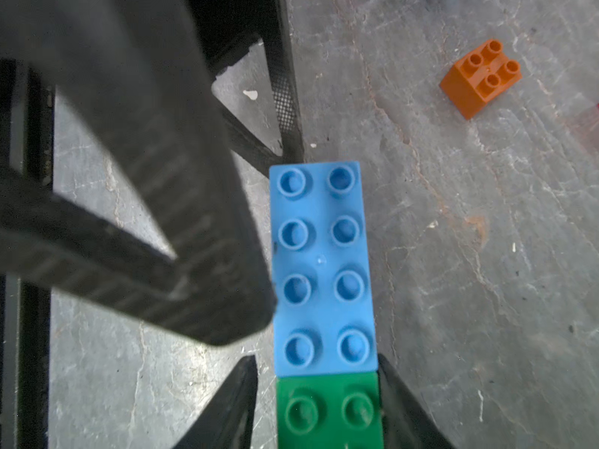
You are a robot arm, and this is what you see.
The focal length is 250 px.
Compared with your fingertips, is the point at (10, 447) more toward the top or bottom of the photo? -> Bottom.
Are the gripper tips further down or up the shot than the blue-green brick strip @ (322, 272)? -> Down.
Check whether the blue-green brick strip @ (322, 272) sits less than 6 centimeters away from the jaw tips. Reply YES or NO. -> YES.
